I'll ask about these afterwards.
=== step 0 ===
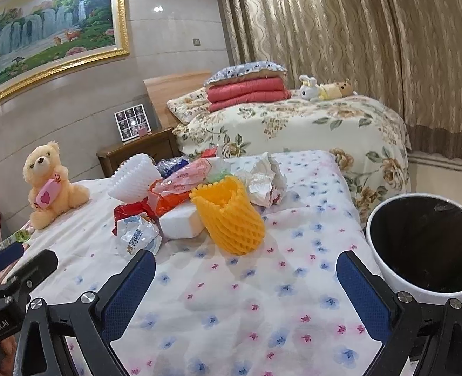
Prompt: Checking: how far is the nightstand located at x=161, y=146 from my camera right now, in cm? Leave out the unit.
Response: 144.7

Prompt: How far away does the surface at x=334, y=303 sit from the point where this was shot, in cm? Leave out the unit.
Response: 14.1

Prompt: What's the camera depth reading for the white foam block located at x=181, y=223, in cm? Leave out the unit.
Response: 25.1

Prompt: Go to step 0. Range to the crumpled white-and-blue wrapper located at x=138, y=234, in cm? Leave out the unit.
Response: 24.5

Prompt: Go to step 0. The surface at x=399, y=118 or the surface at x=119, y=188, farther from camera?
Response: surface at x=399, y=118

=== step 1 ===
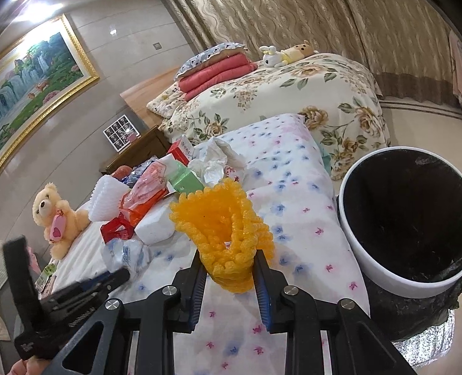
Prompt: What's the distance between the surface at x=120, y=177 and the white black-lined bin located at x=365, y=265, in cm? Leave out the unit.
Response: 46.4

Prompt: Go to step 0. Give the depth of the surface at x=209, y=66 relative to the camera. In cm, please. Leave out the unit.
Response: 209.2

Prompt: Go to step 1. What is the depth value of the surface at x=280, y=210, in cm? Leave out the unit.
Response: 19.1

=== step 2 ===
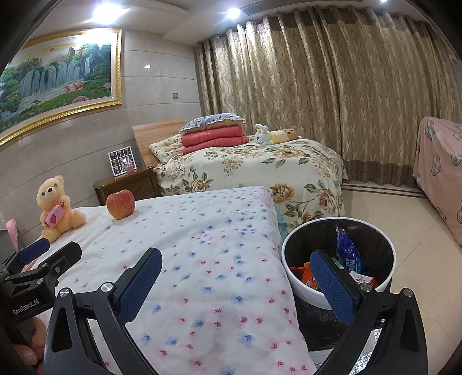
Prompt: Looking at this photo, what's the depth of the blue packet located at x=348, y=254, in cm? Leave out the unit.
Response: 28.0

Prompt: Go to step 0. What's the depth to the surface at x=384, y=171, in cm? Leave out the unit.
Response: 68.8

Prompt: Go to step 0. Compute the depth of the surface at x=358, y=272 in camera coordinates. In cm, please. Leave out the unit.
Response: 7.8

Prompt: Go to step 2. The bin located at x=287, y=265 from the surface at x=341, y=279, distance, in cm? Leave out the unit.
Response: 17.5

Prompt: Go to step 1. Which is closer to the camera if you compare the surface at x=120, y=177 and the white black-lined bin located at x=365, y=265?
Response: white black-lined bin located at x=365, y=265

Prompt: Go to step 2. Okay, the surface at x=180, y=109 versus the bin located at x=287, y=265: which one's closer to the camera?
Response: bin located at x=287, y=265

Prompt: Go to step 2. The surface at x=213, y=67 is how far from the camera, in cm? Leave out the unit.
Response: 202.6

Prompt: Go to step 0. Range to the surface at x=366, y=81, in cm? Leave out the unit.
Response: 146.1

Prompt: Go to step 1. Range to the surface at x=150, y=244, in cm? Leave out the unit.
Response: 23.1

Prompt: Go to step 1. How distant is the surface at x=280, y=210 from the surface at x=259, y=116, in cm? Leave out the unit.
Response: 83.2

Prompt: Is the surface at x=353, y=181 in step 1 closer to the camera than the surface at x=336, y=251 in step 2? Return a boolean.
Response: True

